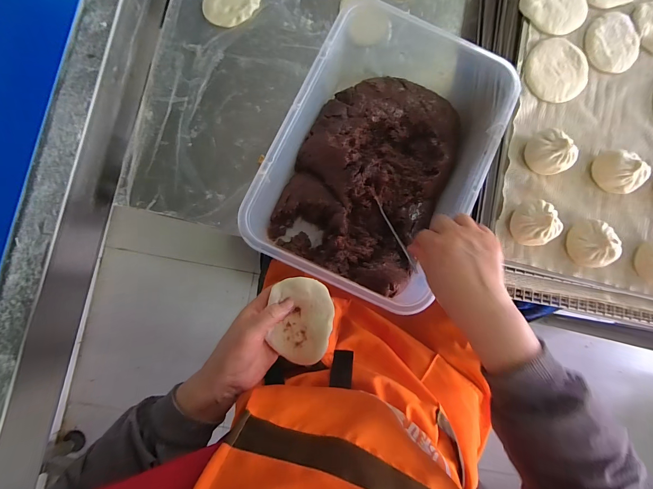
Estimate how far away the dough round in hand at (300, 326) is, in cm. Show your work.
Opposite edges: (301, 276), (301, 365)
Actual span ≈ 10.4 cm
Apparent span = 365 - 276 = 89 px
Focal length ≈ 310 px
Distance = focal length * actual span / apparent span = 310 * 10.4 / 89 = 36.2 cm
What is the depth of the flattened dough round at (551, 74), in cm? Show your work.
Opposite edges: (522, 70), (589, 70)
Actual span ≈ 9.5 cm
Apparent span = 589 - 522 = 67 px
Distance = focal length * actual span / apparent span = 310 * 9.5 / 67 = 44.0 cm
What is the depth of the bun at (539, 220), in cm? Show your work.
Opposite edges: (508, 225), (563, 225)
Actual span ≈ 7.2 cm
Apparent span = 563 - 508 = 55 px
Distance = focal length * actual span / apparent span = 310 * 7.2 / 55 = 40.6 cm
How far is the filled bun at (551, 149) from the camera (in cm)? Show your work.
Opposite edges: (523, 151), (579, 151)
Actual span ≈ 7.5 cm
Apparent span = 579 - 523 = 56 px
Distance = focal length * actual span / apparent span = 310 * 7.5 / 56 = 41.5 cm
